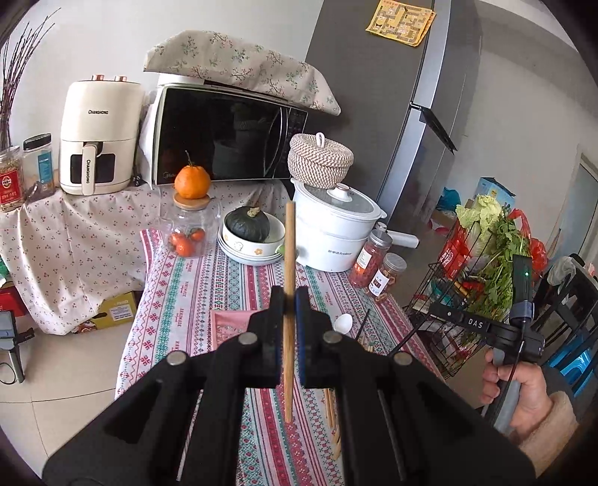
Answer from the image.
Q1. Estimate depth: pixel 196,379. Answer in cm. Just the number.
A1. 6.4

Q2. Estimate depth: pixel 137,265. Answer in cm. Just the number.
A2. 58.6

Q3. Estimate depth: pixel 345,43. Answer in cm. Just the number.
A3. 64.7

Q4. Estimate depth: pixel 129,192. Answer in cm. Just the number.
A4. 48.6

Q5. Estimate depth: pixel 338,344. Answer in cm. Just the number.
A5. 7.6

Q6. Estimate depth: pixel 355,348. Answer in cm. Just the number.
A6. 7.4

